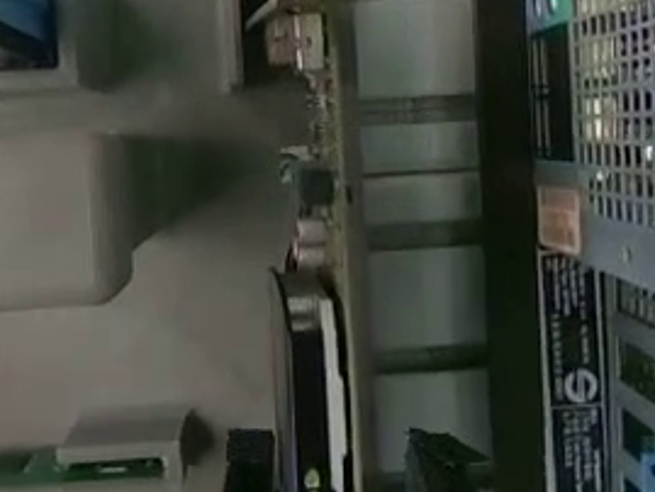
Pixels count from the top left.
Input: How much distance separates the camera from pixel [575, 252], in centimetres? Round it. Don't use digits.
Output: Twenty-five centimetres.
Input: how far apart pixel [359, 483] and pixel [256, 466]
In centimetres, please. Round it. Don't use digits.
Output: Ten centimetres.
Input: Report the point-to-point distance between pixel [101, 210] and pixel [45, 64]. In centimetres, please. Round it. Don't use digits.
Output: Eleven centimetres.
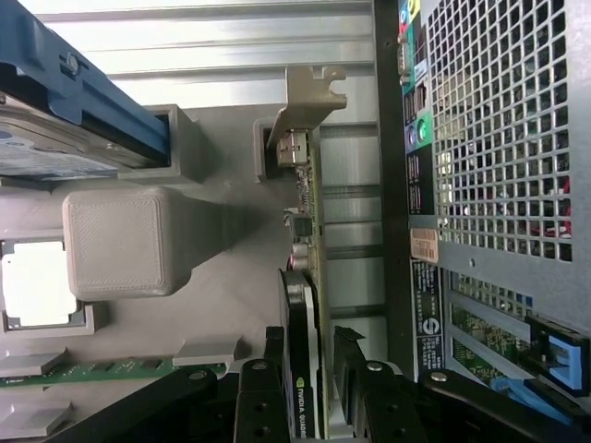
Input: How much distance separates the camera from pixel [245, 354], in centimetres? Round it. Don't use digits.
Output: Twenty-three centimetres.
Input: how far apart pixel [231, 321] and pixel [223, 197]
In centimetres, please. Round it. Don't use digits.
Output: Eight centimetres.
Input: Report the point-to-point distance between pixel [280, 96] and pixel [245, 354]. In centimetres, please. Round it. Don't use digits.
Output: Seventeen centimetres.
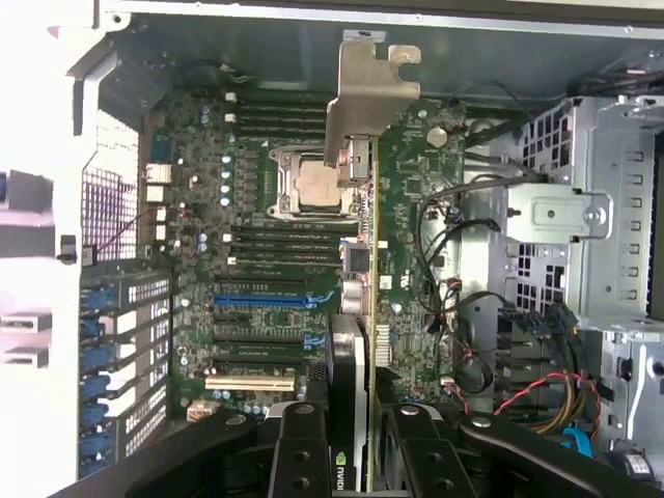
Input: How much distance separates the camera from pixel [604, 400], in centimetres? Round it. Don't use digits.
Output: Thirty-two centimetres.
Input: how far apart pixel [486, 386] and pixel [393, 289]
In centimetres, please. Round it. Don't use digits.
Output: Thirteen centimetres.
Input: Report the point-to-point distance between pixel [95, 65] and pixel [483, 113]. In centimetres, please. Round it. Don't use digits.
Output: Thirty-five centimetres.
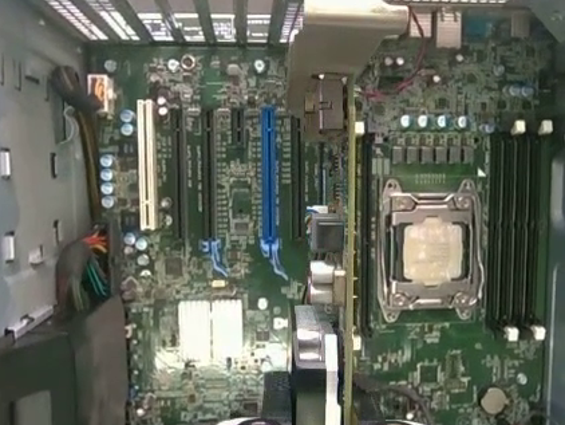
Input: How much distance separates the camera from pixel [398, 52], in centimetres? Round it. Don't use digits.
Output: Thirty-six centimetres.
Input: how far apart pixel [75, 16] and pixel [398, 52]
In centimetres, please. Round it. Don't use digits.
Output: Twenty-one centimetres.
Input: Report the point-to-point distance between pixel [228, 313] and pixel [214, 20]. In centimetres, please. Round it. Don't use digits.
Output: Nineteen centimetres.
